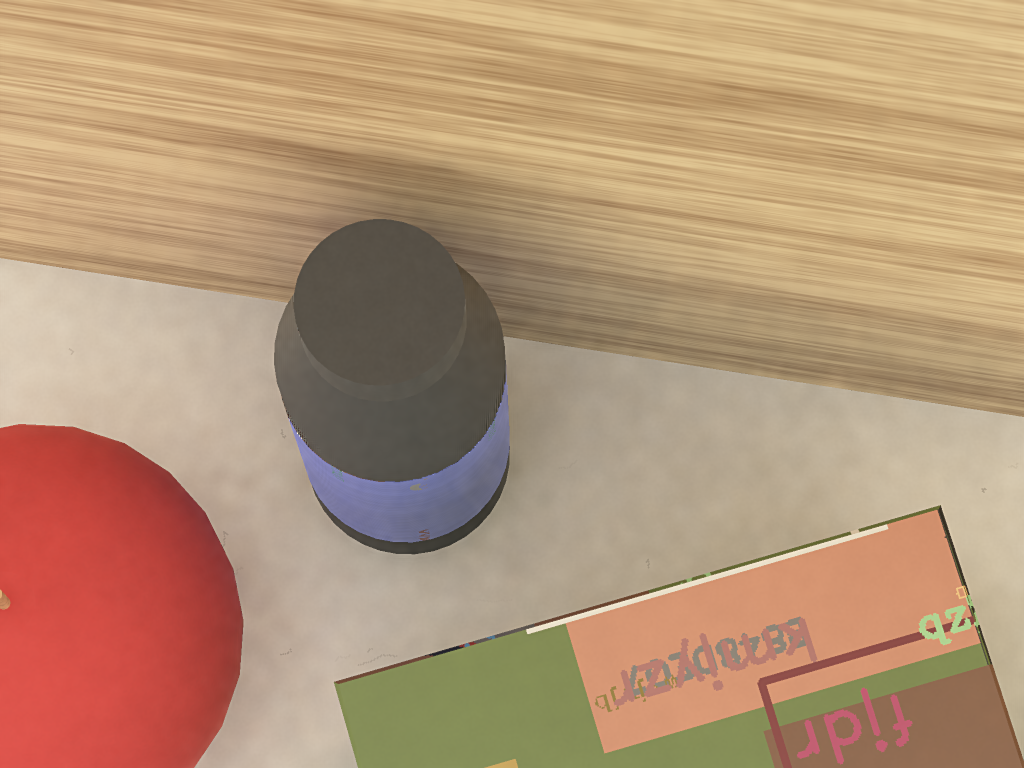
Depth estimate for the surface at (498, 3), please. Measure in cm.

53.5 cm.

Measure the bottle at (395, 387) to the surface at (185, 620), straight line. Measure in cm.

8.6 cm.

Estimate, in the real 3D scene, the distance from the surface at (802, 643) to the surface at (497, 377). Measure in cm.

7.5 cm.

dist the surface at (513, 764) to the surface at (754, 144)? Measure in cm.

13.4 cm.

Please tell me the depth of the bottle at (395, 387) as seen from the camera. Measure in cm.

61.3 cm.

